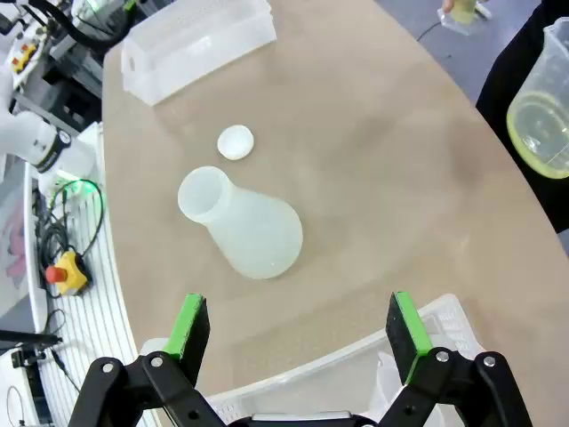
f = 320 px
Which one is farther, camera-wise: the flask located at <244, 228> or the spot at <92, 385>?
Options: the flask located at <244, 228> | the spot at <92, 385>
the flask located at <244, 228>
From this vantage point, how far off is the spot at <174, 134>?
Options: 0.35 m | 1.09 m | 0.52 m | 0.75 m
0.52 m
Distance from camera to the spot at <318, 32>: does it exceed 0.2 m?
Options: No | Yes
Yes
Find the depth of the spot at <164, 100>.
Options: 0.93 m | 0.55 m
0.55 m
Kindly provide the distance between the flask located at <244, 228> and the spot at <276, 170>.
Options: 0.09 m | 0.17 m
0.17 m
